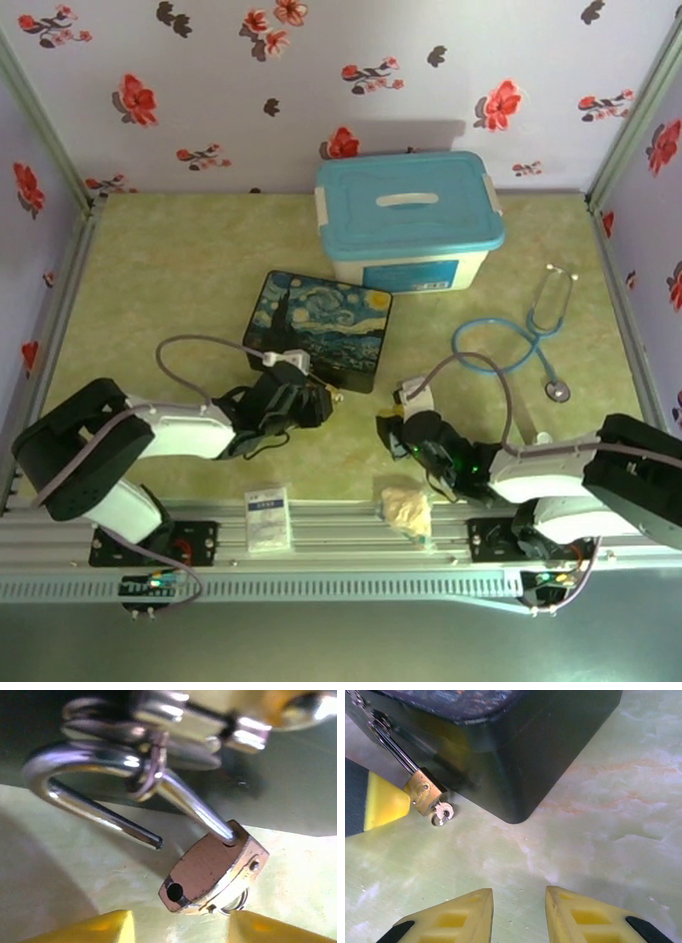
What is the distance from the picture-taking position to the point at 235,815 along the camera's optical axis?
0.108 meters

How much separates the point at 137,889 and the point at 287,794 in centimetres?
5.4

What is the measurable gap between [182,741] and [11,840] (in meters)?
0.058

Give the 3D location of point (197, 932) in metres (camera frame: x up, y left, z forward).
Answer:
(-0.040, -0.010, 0.111)

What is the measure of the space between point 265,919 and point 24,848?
2.64 inches

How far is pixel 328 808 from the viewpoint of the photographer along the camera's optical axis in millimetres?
101

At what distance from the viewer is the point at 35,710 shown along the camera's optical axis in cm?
5.3

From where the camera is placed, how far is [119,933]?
0.263 ft

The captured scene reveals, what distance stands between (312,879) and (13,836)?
0.395ft

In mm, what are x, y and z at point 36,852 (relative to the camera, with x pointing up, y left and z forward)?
(-10, 37, 90)

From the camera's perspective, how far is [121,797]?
0.313 feet

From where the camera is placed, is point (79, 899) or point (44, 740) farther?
point (79, 899)

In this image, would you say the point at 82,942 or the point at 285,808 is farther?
the point at 285,808

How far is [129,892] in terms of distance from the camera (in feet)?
0.332

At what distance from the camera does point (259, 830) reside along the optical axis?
0.128m

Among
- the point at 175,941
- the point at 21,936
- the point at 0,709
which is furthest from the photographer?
the point at 175,941

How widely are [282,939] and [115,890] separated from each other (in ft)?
0.164

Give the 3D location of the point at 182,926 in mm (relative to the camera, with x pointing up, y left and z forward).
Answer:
(-37, -5, 108)

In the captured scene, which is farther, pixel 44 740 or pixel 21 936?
pixel 21 936

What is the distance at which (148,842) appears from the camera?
3.67 inches

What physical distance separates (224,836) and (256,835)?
45 mm

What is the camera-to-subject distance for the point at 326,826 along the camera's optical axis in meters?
0.124

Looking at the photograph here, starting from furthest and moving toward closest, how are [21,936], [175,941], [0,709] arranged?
[175,941], [21,936], [0,709]
